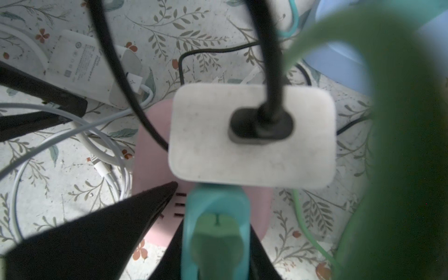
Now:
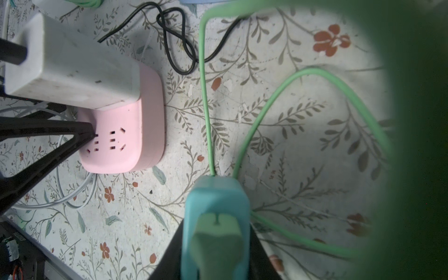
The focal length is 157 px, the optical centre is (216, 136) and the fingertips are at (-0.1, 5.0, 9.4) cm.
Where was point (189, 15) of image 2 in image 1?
[311, 80]
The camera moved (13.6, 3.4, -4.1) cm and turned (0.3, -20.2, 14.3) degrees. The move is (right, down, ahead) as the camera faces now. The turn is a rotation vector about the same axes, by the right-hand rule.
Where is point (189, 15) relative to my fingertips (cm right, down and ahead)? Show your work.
Same point in image 1: (311, 80)
Lens distortion: small
Without the rotation = (311, 80) rotated by (-0.3, 20.2, -14.3) degrees = (385, 25)
Parallax in x = 385 - 189 = 196 px
Pixels from centre = 385 - 216 = 169 px
Depth = (focal length * move right - pixels from centre * move ahead) / parallax = (157 * 13.6 - 169 * (-4.1)) / 196 = (2135.2 - (-692.9)) / 196 = 2828.1 / 196 = 14.4 cm
Right of the camera ~ -2.4 cm
Down from the camera ~ -10.4 cm
From the fingertips = (right, down, depth) - fingertips = (-2.4, -10.4, 14.4) - (-0.1, 5.0, 9.4) = (-2.3, -15.4, 5.0) cm
If I closed now, would that point be between the fingertips? no
